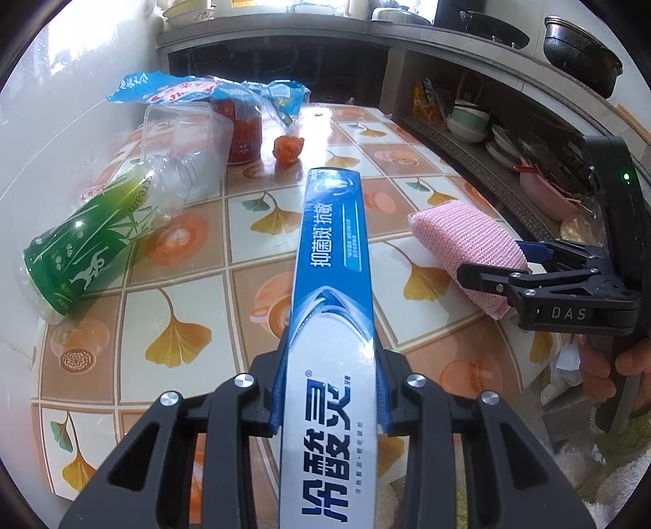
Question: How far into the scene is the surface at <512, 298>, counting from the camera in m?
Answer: About 0.109m

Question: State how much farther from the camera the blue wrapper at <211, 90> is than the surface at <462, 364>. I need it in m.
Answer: About 0.033m

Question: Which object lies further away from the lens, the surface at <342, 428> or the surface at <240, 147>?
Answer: The surface at <240, 147>

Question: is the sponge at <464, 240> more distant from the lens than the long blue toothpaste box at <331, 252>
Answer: Yes

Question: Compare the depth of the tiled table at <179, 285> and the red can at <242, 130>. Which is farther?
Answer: The red can

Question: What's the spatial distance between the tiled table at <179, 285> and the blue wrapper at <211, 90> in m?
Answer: About 0.193m

